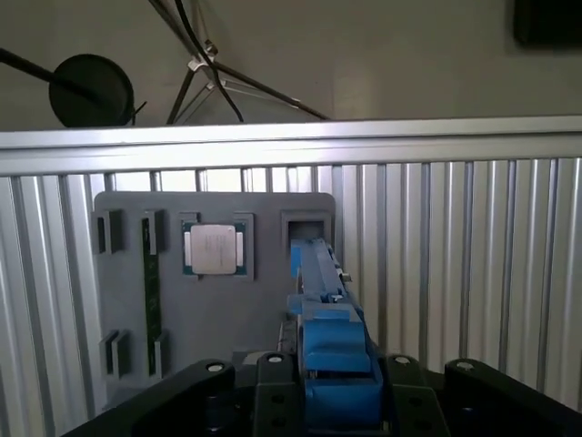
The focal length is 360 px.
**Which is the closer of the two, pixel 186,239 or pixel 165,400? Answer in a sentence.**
Pixel 165,400 is closer.

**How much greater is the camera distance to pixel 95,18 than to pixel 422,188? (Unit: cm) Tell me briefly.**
Roughly 69.8 cm farther from the camera.

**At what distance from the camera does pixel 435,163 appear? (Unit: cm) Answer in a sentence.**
I'd estimate 32.8 cm.

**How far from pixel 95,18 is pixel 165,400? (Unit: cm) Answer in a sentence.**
I'd say 125.2 cm.

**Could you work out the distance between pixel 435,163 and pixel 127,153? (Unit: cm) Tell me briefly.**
Around 27.2 cm, point to point.

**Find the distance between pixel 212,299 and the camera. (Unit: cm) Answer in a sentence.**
That's 31.6 cm.

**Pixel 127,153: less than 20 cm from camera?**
No.

